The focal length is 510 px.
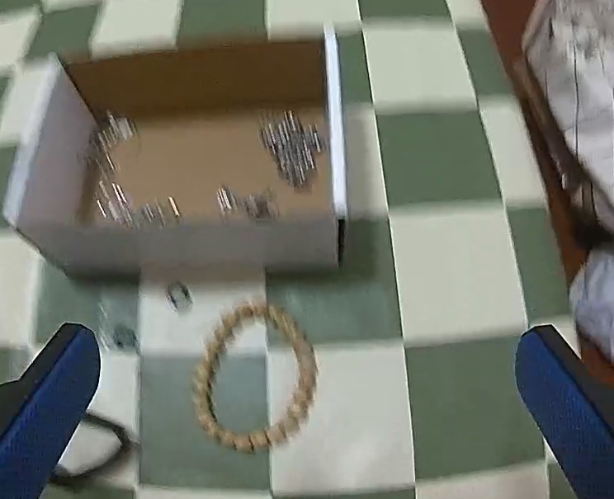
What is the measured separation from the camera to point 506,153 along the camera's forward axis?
31.9cm

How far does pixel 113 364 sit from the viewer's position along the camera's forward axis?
281 millimetres

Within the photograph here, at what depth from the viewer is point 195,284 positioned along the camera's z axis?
298 mm

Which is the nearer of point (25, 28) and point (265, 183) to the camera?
point (265, 183)

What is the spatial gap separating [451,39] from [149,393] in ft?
1.076

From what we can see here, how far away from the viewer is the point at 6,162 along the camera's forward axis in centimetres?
34.0

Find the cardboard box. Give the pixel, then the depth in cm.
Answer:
(179,161), 32.9 cm

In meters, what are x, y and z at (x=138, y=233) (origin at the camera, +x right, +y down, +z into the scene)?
(-0.085, -0.007, 0.248)

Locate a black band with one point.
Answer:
[96, 449]

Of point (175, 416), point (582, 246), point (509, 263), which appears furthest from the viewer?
point (582, 246)

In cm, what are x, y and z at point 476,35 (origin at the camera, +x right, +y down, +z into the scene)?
(13.5, -16.6, 36.0)

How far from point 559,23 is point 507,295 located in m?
0.540

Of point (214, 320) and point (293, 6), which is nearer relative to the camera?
point (214, 320)

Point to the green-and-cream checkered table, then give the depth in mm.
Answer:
(443, 218), 305 mm

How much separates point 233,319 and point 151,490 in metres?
0.111

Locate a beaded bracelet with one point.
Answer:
(257, 375)

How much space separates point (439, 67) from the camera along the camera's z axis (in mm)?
349

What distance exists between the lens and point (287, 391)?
0.272 meters

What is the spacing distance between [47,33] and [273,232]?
0.321 meters

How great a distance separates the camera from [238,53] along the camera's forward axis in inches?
11.37

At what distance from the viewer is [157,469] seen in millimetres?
258
